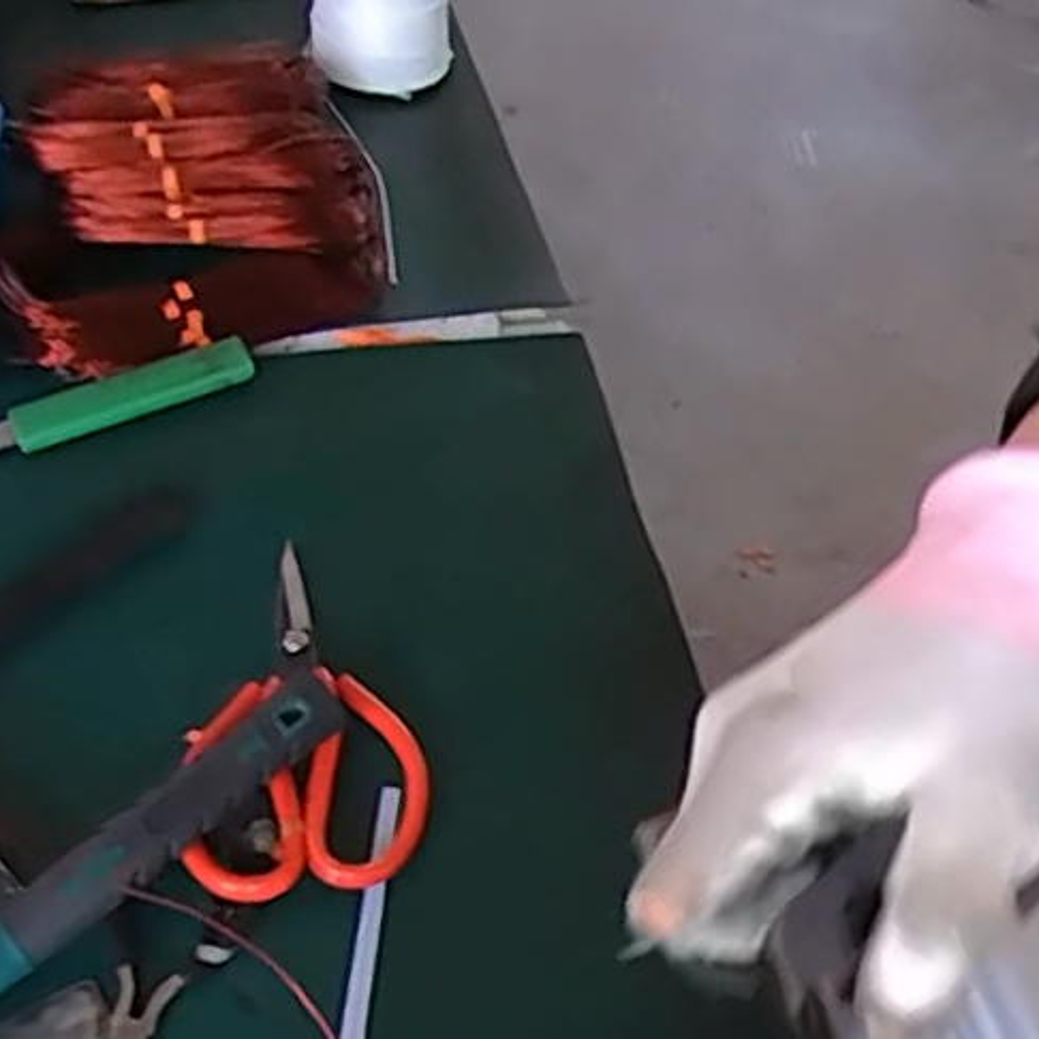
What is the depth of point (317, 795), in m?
0.50
